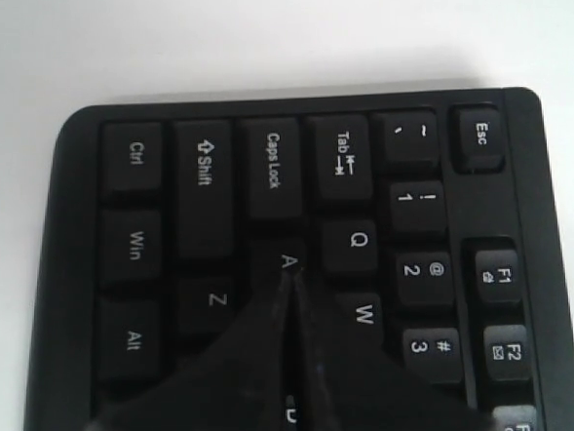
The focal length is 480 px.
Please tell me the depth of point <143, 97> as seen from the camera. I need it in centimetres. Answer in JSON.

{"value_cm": 14.8}

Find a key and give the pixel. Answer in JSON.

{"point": [284, 258]}

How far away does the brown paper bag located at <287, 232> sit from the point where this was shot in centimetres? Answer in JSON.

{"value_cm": null}

